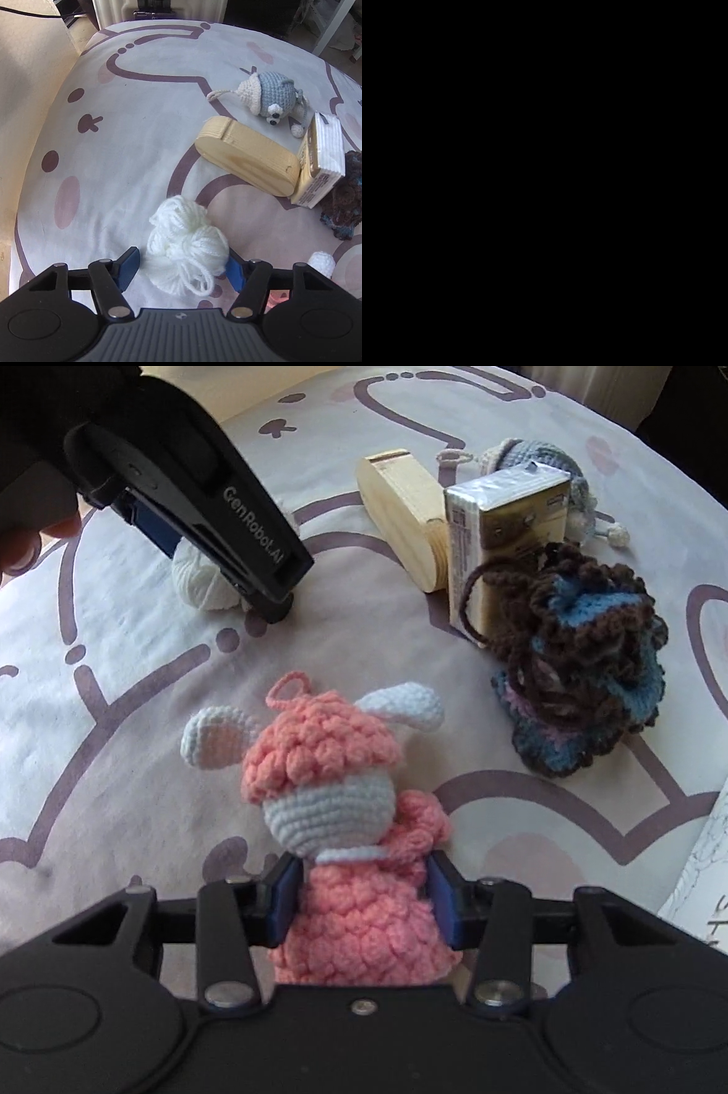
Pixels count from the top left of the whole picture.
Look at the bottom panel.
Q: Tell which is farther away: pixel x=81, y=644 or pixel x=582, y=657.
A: pixel x=81, y=644
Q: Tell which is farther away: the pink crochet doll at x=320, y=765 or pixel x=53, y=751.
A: pixel x=53, y=751
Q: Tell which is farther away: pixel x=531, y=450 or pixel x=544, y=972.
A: pixel x=531, y=450
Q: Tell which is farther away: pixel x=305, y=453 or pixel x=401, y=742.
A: pixel x=305, y=453
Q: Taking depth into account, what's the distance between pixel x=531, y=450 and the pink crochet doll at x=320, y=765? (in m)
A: 0.21 m
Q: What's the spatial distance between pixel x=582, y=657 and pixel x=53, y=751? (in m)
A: 0.24 m
